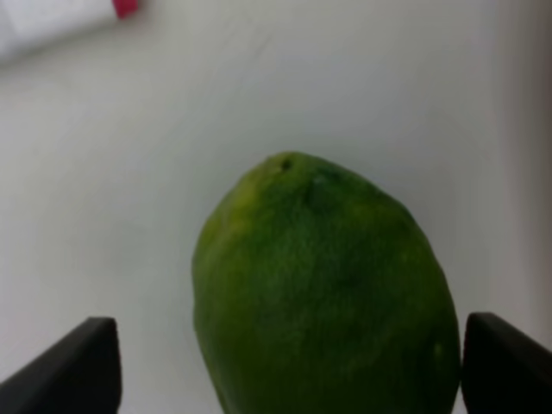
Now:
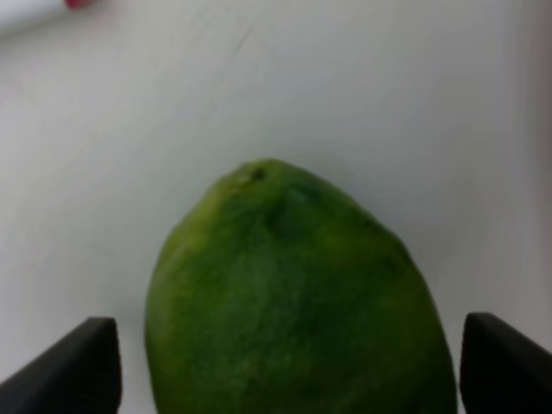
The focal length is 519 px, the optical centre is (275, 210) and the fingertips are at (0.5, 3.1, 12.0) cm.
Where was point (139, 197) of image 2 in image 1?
[164, 181]
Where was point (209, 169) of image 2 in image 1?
[226, 157]
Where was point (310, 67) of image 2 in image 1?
[316, 68]
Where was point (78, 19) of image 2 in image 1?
[126, 26]
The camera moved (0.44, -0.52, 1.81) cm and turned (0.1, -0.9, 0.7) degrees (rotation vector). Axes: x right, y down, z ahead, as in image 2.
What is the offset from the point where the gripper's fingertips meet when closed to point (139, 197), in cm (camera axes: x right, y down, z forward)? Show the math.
In image 1: (164, 181)
Lens distortion: small
With the camera's turn undone = (164, 181) rotated by (-0.1, 0.9, -0.7) degrees = (172, 183)
Parallax in x = 172 - 139 = 33 px
Pixels from centre = 172 - 275 = -103 px
Depth = (focal length * move right - pixels from centre * move ahead) / parallax = (519 * 0.44 - (-103) * 1.81) / 33 = (228.36 - (-186.43)) / 33 = 414.79 / 33 = 12.6 cm
Right of the camera = (x - centre x) * depth / focal length = (139 - 275) * 12.6 / 519 = -3.3 cm
Down from the camera = (y - centre y) * depth / focal length = (197 - 210) * 12.6 / 519 = -0.3 cm
From the fingertips = (right, down, depth) - fingertips = (-3.3, -0.3, 12.6) - (0.5, 3.1, 12.0) = (-3.8, -3.4, 0.6) cm
Would closing now pinch that exact spot? no
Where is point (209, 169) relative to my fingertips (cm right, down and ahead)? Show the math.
In image 1: (226, 157)
Lens distortion: small
With the camera's turn undone = (226, 157) rotated by (-0.1, 0.9, -0.7) degrees = (234, 159)
Parallax in x = 234 - 209 = 25 px
Pixels from centre = 234 - 275 = -41 px
Depth = (focal length * move right - pixels from centre * move ahead) / parallax = (519 * 0.44 - (-41) * 1.81) / 25 = (228.36 - (-74.21)) / 25 = 302.57 / 25 = 12.1 cm
Right of the camera = (x - centre x) * depth / focal length = (209 - 275) * 12.1 / 519 = -1.5 cm
Down from the camera = (y - centre y) * depth / focal length = (169 - 210) * 12.1 / 519 = -1.0 cm
From the fingertips = (right, down, depth) - fingertips = (-1.5, -1.0, 12.1) - (0.5, 3.1, 12.0) = (-2.0, -4.1, 0.1) cm
Would closing now pinch that exact spot? no
